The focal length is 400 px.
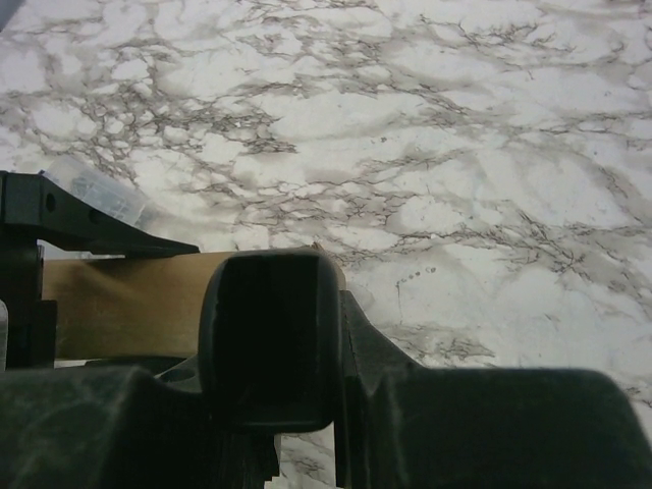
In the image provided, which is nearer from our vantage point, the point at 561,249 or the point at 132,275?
the point at 132,275

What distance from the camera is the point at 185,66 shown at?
1.821 ft

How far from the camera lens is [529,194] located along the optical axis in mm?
426

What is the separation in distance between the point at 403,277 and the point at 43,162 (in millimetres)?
493

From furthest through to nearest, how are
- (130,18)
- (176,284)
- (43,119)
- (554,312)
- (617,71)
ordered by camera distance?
(130,18), (43,119), (617,71), (554,312), (176,284)

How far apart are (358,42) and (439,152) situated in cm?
20.2

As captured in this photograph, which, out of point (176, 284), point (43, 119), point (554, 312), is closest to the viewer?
point (176, 284)

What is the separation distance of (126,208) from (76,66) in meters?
0.310

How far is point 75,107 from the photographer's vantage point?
0.554 metres

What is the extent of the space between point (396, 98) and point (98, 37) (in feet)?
1.538

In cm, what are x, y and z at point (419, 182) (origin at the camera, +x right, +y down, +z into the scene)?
(10.1, -7.2, 44.7)

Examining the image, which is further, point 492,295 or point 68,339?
point 492,295

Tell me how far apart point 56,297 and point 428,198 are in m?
0.349

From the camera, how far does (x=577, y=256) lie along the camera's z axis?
1.299 feet

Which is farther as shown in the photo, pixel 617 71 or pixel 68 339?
pixel 617 71

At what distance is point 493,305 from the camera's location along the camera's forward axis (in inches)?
15.33

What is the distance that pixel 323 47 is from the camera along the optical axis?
1.760ft

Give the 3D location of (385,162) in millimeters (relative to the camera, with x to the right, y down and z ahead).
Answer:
(65, -98, 461)

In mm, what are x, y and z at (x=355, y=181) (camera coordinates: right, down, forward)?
(29, -75, 457)

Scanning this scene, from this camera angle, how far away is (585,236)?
1.319 ft

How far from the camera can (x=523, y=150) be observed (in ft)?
1.461

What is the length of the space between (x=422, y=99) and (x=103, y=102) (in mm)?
434

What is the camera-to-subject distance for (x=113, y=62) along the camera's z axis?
576mm
